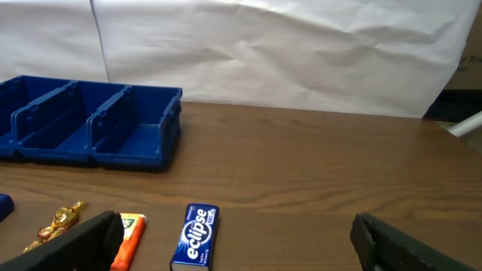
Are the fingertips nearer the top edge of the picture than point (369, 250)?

yes

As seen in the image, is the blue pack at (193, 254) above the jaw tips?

no

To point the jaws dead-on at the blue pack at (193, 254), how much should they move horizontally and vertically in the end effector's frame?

1.8 inches to the left, 5.4 inches down

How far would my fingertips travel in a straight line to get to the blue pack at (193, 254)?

6.5 inches

